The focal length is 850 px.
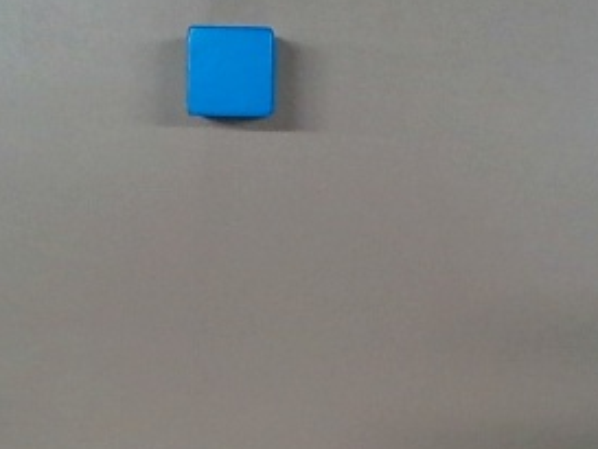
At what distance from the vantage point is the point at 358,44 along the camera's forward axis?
53.8 cm

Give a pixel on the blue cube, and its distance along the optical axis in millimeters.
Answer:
(233,73), 487 millimeters

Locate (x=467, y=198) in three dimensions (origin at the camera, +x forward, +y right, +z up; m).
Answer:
(0.546, 0.107, 0.016)

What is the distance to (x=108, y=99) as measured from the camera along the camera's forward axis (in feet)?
1.791

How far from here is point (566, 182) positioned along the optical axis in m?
0.543

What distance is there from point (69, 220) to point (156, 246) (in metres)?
0.060

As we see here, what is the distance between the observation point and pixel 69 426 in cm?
57.3

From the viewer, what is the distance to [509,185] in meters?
0.545

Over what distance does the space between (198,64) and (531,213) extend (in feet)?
0.750

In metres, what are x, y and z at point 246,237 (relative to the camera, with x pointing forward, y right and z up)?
(0.554, -0.034, -0.009)

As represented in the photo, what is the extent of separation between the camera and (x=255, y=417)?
568 millimetres

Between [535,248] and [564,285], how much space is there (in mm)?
31

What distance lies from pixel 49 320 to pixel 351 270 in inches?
8.08

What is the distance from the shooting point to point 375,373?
562mm

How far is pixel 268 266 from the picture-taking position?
0.556m
